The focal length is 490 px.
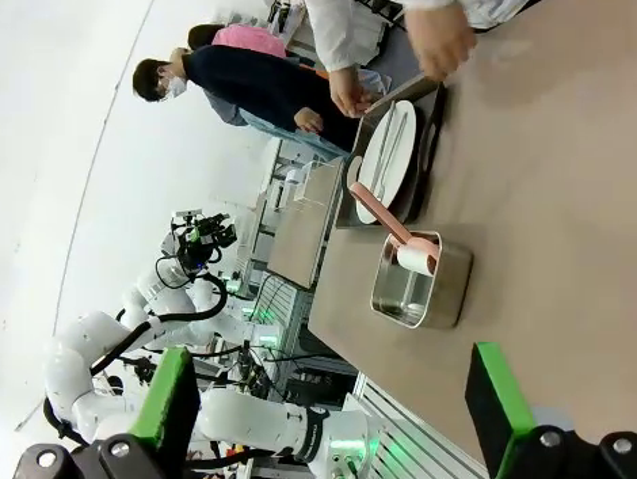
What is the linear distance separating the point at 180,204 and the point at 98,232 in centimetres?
74.1

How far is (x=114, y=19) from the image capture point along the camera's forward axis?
12.099 ft

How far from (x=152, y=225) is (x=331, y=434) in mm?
3289

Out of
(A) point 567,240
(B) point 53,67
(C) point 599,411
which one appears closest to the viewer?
(C) point 599,411

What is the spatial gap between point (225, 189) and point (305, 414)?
128.38 inches

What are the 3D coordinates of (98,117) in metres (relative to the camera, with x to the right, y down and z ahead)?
(-1.830, -0.997, 3.723)

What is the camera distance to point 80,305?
379.2 centimetres

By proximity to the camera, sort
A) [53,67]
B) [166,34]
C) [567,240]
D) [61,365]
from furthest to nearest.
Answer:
[166,34], [53,67], [61,365], [567,240]

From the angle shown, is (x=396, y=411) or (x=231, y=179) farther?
(x=231, y=179)

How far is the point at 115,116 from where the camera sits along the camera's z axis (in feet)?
12.381

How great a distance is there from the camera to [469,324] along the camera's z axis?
581 mm

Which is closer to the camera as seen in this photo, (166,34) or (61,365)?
(61,365)

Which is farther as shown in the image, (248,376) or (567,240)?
(248,376)

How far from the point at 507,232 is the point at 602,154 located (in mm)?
160

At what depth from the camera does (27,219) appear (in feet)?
11.824

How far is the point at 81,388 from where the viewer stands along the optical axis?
2.964 feet

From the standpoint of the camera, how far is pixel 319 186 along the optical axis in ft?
7.488

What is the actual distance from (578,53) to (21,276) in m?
4.234

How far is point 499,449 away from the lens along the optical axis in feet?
0.358

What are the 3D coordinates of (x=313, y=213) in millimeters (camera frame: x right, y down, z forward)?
(-22, -119, 2285)

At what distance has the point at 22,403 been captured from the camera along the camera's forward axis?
12.094ft

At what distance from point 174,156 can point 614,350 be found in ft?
12.959

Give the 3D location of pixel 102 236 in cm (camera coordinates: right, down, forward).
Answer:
(-178.8, -1.6, 381.5)
